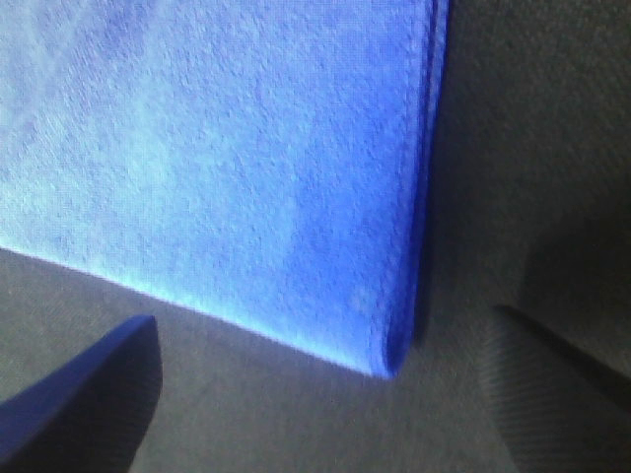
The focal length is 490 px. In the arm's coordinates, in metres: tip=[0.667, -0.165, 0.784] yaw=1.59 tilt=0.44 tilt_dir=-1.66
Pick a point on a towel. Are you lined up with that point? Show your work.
Towel: at (215, 157)
Going straight down, the gripper lands at: (355, 297)
Error right in the picture ≈ -0.053 m
Error up in the picture ≈ 0.036 m
Picture right, in the arm's axes = (cos(yaw), sin(yaw)) = (cos(1.59), sin(1.59)) = (-0.019, 1.000)
Picture up, in the arm's axes = (-sin(yaw), cos(yaw)) = (-1.000, -0.019)
Move = error right × picture right + error up × picture up = -0.053 × (-0.019, 1.000) + 0.036 × (-1.000, -0.019) = (-0.035, -0.054) m
Target = tip + move = (0.667, -0.165) + (-0.035, -0.054) = (0.632, -0.219) m
Distance to move = √((-0.035)² + (-0.054)²) = 0.064 m
Lined up (within 0.02 m)? 0.064 ≥ 0.02, so no
